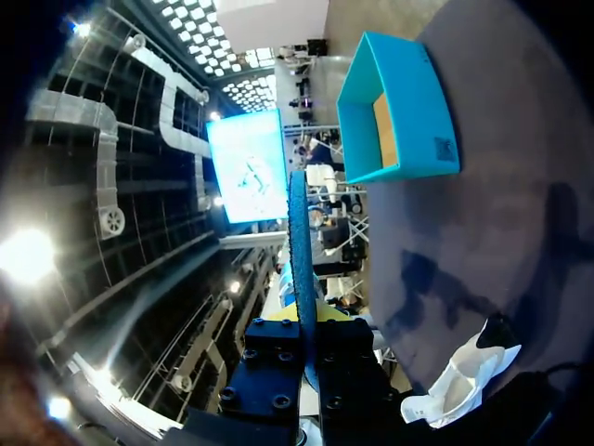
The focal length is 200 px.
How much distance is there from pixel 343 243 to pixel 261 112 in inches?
78.38

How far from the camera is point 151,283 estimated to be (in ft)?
11.125

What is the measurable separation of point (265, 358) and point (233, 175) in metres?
1.741

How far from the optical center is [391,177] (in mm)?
418

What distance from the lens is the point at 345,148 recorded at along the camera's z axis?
0.596 m

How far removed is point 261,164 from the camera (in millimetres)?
1571

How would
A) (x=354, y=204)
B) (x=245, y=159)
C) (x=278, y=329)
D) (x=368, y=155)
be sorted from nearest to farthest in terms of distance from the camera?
(x=278, y=329), (x=368, y=155), (x=245, y=159), (x=354, y=204)

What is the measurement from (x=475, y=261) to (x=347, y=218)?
8.607ft

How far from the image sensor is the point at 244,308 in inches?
235.54

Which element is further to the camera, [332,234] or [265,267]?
[265,267]

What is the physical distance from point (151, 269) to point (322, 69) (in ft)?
22.174

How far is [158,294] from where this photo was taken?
3.295 m

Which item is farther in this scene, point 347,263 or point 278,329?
point 347,263

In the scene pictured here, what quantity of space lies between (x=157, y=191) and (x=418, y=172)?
544.4 centimetres

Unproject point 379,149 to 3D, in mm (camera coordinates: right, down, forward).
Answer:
(237, -272, 601)

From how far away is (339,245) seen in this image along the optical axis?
276.6cm

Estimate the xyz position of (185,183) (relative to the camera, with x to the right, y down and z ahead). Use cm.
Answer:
(-369.9, -133.5, 484.1)

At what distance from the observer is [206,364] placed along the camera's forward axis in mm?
3966

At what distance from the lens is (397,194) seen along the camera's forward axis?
55.3cm

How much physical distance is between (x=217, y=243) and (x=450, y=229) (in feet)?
21.308

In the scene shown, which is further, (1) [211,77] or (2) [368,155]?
(1) [211,77]

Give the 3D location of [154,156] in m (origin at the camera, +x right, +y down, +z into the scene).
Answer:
(-3.956, -1.832, 3.554)

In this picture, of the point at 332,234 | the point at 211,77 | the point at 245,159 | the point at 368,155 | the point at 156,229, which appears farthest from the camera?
the point at 211,77
